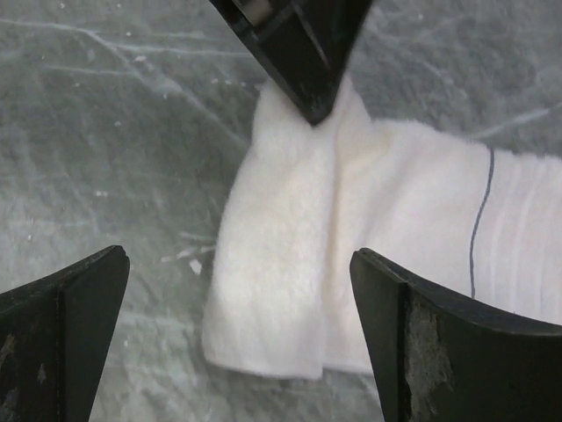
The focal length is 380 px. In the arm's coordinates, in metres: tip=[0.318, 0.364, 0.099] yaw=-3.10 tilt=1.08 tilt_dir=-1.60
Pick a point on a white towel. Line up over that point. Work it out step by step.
White towel: at (487, 217)
Spot straight below the gripper: (230, 264)
Gap right in the image ≈ 0.163 m
Gap up in the image ≈ 0.032 m
Image right, in the arm's axes = (cos(yaw), sin(yaw)) = (cos(-3.10), sin(-3.10)) = (-0.999, -0.042)
Image up, in the arm's axes = (-sin(yaw), cos(yaw)) = (0.042, -0.999)
Move = gap right × image right + gap up × image up = 0.163 × (-0.999, -0.042) + 0.032 × (0.042, -0.999) = (-0.161, -0.039) m
New position = tip + move = (0.318, 0.364) + (-0.161, -0.039) = (0.157, 0.325) m
Length of the move = √((-0.161)² + (-0.039)²) = 0.166 m
Lined up before the move (within 0.02 m)? 0.166 ≥ 0.02, so no
